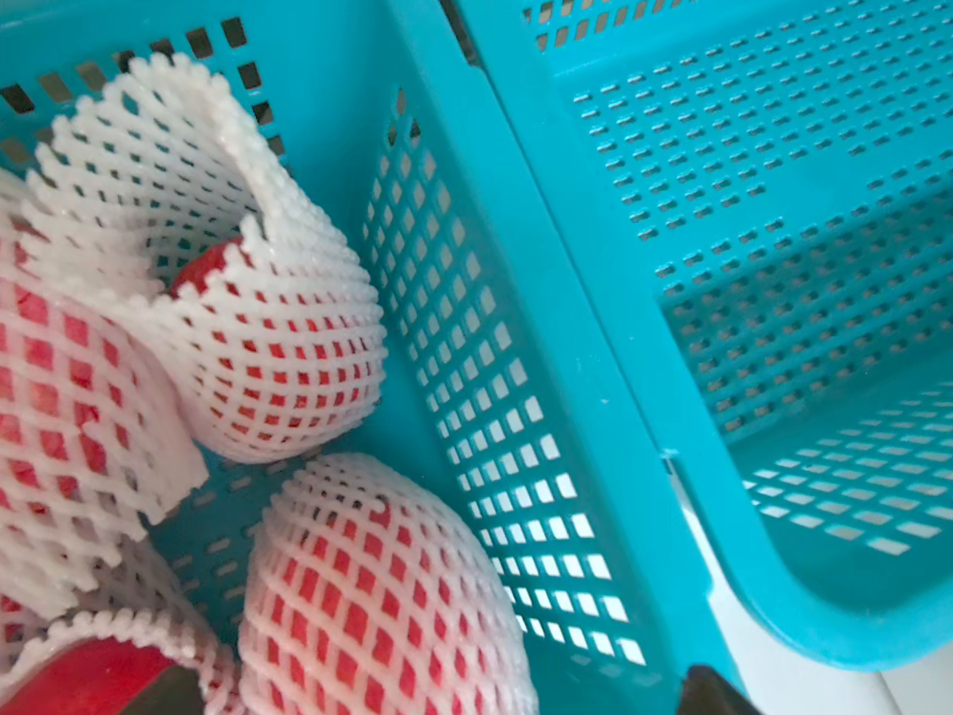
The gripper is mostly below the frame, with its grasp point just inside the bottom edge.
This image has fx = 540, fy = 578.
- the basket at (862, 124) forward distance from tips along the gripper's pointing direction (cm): 24
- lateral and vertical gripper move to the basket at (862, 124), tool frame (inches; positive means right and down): (9, -3)
